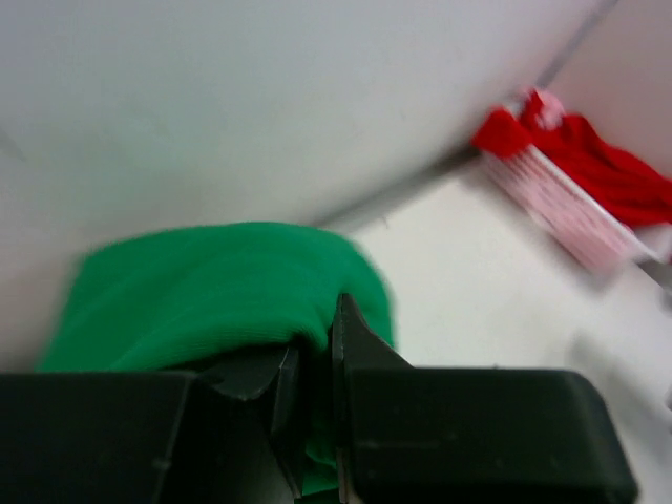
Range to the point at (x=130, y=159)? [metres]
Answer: 0.244 metres
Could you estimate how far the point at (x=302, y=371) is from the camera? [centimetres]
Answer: 9.9 centimetres
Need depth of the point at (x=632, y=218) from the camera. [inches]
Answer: 28.7 inches
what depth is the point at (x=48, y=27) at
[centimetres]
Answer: 16.7 centimetres
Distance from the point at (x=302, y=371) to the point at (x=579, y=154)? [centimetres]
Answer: 88.1 centimetres
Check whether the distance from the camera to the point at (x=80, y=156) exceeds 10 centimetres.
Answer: yes
